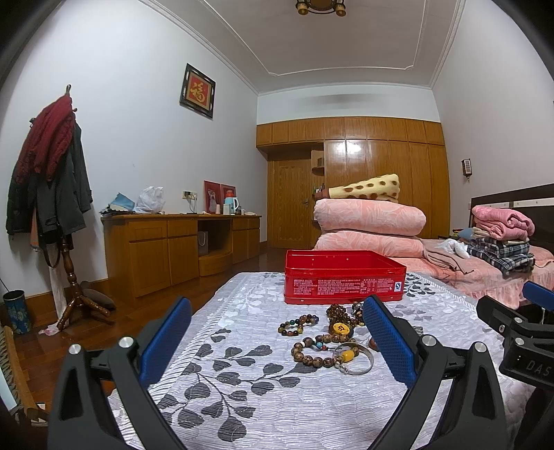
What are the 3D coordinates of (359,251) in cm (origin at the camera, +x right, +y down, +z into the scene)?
(23.9, 4.5, 58.3)

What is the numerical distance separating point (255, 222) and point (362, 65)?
3.253 metres

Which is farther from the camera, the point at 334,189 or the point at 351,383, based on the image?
the point at 334,189

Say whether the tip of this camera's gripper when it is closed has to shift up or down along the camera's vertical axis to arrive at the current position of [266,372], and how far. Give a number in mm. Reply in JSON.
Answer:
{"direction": "down", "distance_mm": 106}

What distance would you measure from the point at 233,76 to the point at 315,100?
159.2 centimetres

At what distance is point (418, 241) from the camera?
1.011 m

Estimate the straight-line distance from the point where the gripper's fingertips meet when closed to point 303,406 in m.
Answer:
0.114

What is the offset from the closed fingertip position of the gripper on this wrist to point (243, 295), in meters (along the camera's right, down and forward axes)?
(-0.068, 0.086, 0.287)

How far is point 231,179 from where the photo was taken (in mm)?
3189

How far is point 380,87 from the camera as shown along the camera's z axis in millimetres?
2963

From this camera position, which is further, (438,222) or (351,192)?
(438,222)

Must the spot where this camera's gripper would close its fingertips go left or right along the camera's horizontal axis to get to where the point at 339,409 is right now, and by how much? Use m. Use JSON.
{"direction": "right", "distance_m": 0.053}

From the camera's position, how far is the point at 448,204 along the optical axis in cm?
274.5

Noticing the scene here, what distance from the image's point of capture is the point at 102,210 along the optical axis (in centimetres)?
122.9

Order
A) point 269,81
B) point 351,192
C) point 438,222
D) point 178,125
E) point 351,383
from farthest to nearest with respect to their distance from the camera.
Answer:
point 269,81, point 438,222, point 178,125, point 351,192, point 351,383

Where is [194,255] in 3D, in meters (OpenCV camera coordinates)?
(-0.769, 0.183, 1.876)

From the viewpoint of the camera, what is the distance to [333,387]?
0.160 m

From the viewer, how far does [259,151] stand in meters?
3.986

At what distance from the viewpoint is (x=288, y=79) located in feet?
10.622

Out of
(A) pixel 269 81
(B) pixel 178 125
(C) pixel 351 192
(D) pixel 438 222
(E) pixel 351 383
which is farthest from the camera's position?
(A) pixel 269 81

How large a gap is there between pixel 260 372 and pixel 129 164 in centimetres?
207.0

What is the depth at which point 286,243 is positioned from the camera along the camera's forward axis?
4.265 metres

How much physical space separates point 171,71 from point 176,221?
1.873m

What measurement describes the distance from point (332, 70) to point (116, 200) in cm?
377.4

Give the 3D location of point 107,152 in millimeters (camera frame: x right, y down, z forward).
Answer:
(-1456, -713, 1290)

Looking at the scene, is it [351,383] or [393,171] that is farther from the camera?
[393,171]

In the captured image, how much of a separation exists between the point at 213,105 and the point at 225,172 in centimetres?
104.7
